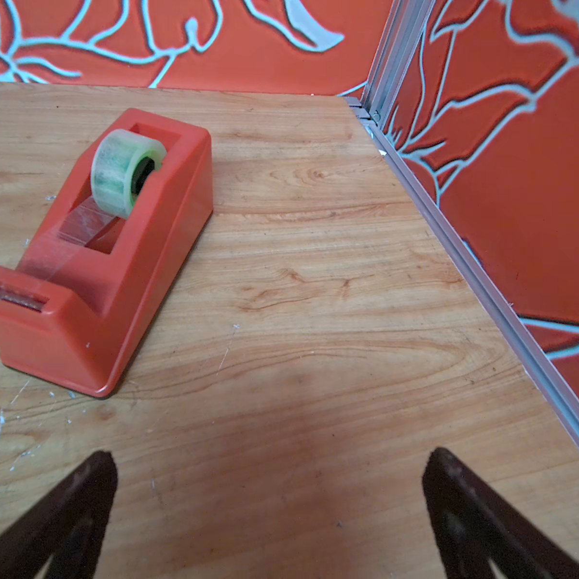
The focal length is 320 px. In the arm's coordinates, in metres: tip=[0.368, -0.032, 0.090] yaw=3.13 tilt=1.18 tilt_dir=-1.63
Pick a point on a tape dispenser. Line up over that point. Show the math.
Tape dispenser: pixel (88, 261)
Going straight down, the gripper lands at: (254, 509)
Error right in the picture ≈ -0.087 m
Error up in the picture ≈ 0.083 m
Picture right, in the arm's axes = (cos(yaw), sin(yaw)) = (cos(3.13), sin(3.13)) = (-1.000, 0.012)
Picture up, in the arm's axes = (-sin(yaw), cos(yaw)) = (-0.012, -1.000)
Move = error right × picture right + error up × picture up = -0.087 × (-1.000, 0.012) + 0.083 × (-0.012, -1.000) = (0.086, -0.084) m
Goal = tip + move = (0.368, -0.032) + (0.086, -0.084) = (0.454, -0.116) m
Length of the move = √(0.086² + (-0.084)²) = 0.120 m
Lined up before moving (within 0.02 m)? 0.120 ≥ 0.02, so no
